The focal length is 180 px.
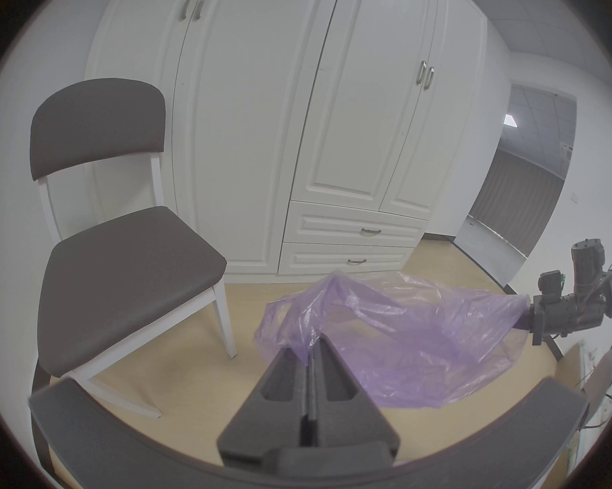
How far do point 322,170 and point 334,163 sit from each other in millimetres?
47

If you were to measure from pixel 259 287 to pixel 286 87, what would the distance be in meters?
0.81

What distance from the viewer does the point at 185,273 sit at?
263mm

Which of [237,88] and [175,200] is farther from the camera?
[175,200]

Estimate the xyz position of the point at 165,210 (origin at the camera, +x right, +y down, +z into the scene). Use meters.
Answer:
(-0.397, -0.095, 0.412)

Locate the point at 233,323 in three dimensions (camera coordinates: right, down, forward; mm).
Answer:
(-294, 319, 640)

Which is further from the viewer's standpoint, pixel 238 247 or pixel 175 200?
pixel 238 247

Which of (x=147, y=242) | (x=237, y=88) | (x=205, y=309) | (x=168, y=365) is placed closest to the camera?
(x=147, y=242)

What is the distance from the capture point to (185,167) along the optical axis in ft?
1.50

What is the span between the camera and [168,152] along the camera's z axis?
413 millimetres

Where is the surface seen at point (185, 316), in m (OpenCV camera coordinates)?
(-0.228, 0.136, 0.279)

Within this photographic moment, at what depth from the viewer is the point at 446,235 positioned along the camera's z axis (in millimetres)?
1915

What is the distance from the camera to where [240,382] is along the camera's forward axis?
1.513 ft

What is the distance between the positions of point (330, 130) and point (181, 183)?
513 millimetres

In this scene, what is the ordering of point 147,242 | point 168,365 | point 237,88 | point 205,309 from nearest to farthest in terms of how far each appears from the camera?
point 147,242 < point 237,88 < point 168,365 < point 205,309

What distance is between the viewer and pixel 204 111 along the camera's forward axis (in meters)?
0.38

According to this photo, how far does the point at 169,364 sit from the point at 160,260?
0.46 meters

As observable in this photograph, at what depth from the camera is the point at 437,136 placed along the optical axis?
0.57 metres

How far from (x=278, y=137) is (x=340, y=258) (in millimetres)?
600

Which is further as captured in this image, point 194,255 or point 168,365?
point 168,365

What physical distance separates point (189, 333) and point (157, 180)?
0.54 m

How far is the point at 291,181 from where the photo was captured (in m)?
0.58

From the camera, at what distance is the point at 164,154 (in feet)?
1.35
